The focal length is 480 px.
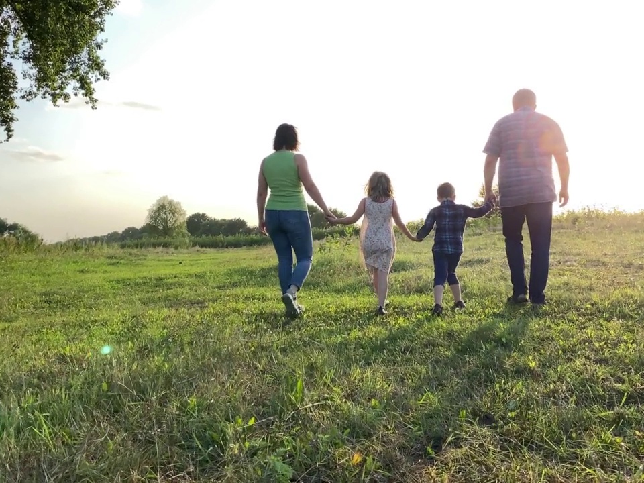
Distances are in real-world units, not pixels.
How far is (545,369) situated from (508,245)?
2.42 m

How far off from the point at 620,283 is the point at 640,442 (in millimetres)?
4711

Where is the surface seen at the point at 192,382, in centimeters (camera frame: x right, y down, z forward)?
(-78, 86, 298)

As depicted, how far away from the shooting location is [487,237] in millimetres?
16695

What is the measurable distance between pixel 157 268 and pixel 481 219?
1500 cm

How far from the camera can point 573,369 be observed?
294 centimetres

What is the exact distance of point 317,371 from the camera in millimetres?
3081

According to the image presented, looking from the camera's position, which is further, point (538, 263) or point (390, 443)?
point (538, 263)

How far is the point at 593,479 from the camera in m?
1.87

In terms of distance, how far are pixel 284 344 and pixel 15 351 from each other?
231 cm

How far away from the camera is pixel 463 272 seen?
820 cm

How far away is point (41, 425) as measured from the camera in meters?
2.52

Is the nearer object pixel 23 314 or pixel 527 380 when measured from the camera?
pixel 527 380

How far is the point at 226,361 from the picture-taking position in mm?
3451

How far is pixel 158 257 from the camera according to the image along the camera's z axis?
24270 millimetres

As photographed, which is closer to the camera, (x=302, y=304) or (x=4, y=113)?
(x=302, y=304)

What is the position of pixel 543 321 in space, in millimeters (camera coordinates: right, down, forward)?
(2020, 731, 4168)

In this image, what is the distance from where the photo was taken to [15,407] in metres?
2.66

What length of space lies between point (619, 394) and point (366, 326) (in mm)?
2374

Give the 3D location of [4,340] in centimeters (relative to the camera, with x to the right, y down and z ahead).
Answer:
(-319, 100, 513)

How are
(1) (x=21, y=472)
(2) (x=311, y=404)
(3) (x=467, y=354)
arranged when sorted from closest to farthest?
1. (1) (x=21, y=472)
2. (2) (x=311, y=404)
3. (3) (x=467, y=354)

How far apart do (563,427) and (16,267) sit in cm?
1745

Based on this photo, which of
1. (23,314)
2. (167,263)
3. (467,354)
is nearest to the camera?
(467,354)
